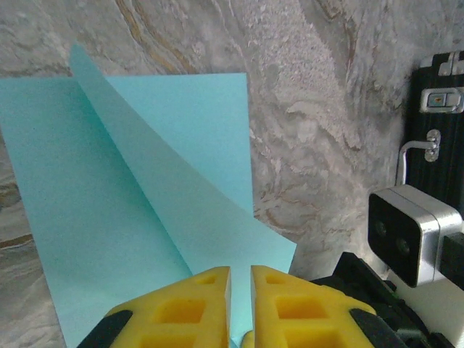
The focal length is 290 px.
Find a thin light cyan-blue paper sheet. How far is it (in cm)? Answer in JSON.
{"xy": [100, 259], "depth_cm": 10.1}
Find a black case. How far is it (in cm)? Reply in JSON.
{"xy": [438, 177], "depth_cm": 31.6}
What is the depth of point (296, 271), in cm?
20.4
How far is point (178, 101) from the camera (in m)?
0.12
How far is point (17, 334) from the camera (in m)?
0.09
